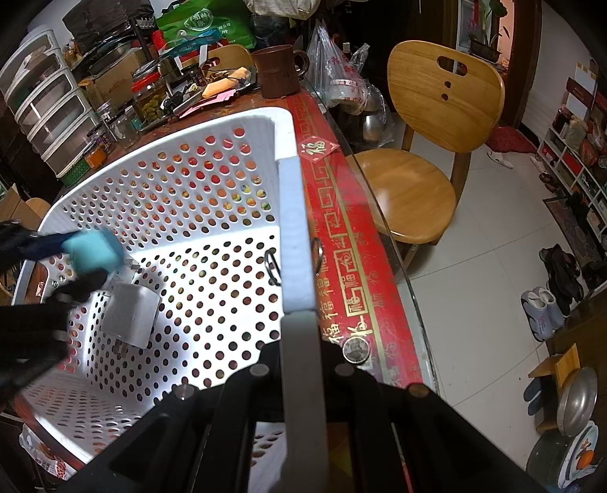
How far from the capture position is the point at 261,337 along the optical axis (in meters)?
0.18

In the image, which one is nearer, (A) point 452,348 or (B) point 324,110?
(B) point 324,110

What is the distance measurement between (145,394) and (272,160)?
0.23 meters

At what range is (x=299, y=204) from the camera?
8.9 cm

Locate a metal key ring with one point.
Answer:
(267,263)

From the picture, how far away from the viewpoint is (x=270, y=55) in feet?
1.22

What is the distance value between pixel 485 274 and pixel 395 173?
0.70 metres

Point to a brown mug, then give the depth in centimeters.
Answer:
(278, 72), 40.6 centimeters

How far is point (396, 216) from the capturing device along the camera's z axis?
2.244ft

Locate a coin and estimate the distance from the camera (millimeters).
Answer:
(356, 351), 170 millimeters

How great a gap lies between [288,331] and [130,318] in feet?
0.62

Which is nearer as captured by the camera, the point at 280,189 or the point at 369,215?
the point at 280,189

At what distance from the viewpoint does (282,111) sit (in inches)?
5.39

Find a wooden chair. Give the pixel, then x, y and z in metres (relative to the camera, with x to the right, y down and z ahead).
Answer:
(430,148), at (0.863, -0.681, 1.379)

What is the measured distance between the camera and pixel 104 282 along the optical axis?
13.2cm

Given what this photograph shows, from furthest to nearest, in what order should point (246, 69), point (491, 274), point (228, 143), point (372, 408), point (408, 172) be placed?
point (491, 274)
point (408, 172)
point (246, 69)
point (228, 143)
point (372, 408)

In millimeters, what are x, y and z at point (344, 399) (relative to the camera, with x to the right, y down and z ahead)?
(14, 52, 70)

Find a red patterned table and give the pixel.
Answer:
[340,234]

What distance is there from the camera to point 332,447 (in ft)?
0.43

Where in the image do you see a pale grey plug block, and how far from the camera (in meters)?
(132, 320), 0.170 meters

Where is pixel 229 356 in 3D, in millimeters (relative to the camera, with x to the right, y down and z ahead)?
(-59, 87, 171)

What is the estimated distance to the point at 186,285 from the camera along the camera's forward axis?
0.694 feet
